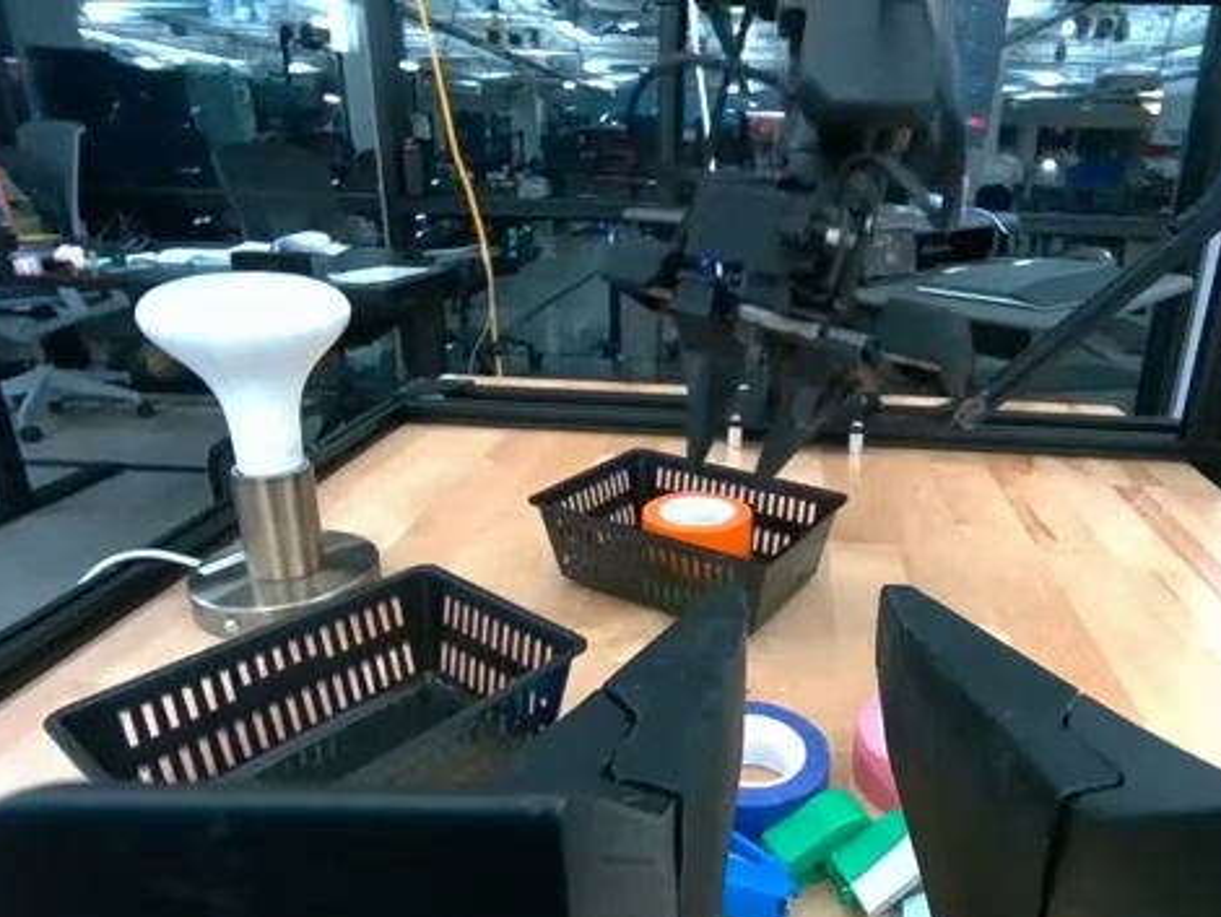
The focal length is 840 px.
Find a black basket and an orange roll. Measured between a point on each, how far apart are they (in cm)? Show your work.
Black basket: pixel (622, 559), depth ≈ 47.9 cm
Orange roll: pixel (702, 520), depth ≈ 48.4 cm
Offset in the image plane ≈ 5.1 cm
Depth offset = 48.4 − 47.9 = 0.5 cm
Total distance = √(offset in the image plane² + depth offset²) = √(5.1² + 0.5²) = 5.1 cm
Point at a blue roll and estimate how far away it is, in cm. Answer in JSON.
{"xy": [788, 749], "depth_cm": 34.5}
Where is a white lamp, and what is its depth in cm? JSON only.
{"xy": [245, 326], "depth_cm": 39.6}
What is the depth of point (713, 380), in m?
0.42
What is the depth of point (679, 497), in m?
0.51
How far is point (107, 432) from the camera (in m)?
3.45
